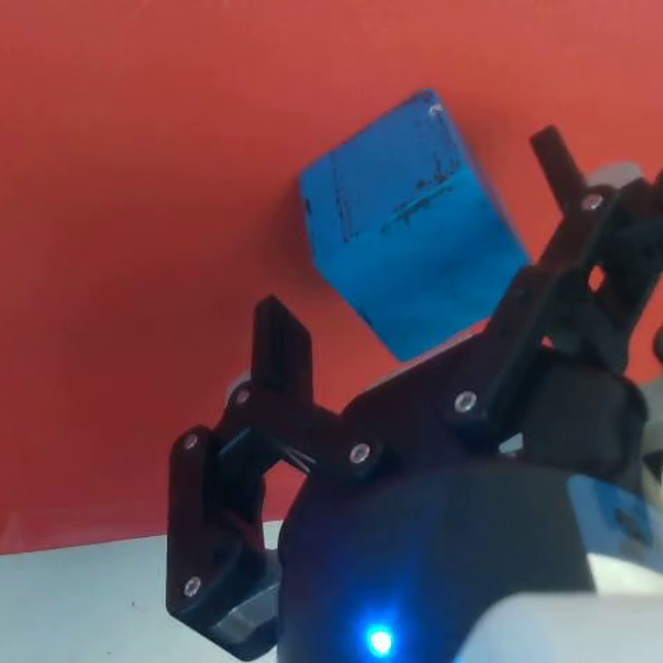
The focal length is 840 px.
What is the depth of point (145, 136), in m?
0.252
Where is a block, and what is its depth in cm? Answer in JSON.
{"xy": [412, 242], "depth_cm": 22.2}
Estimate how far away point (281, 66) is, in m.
0.241
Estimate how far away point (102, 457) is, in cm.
34.4
